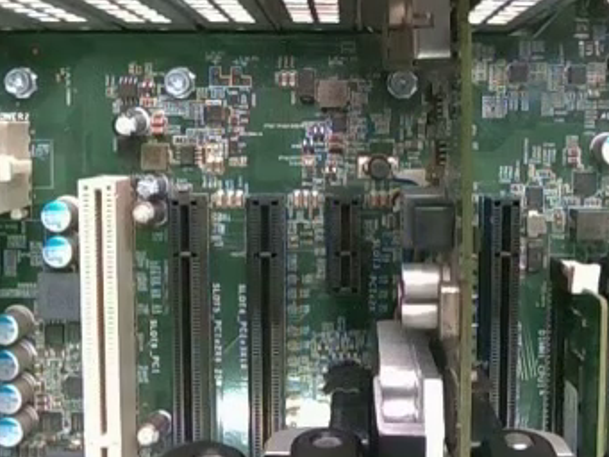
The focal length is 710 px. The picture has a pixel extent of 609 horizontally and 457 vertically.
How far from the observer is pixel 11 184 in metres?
0.179

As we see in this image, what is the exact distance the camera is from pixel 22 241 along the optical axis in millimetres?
195

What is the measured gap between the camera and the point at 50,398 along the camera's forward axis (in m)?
0.199

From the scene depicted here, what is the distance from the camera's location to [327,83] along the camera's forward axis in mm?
183

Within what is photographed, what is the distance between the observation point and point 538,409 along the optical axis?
19.2cm

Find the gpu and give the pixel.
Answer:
(459, 274)

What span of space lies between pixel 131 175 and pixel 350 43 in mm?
67

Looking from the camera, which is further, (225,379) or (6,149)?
(225,379)

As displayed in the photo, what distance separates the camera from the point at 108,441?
0.187m

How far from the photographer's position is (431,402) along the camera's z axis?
121 mm

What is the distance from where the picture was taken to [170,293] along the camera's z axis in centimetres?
19.3

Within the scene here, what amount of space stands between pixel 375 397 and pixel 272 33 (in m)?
0.101

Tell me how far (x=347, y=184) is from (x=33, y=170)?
8.3cm

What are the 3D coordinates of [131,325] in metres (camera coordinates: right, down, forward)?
(-0.045, 0.025, 0.192)

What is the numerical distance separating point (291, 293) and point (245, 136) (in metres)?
0.044

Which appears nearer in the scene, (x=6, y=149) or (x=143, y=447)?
(x=6, y=149)

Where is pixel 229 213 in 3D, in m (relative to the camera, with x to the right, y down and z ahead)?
(-0.020, -0.004, 0.190)
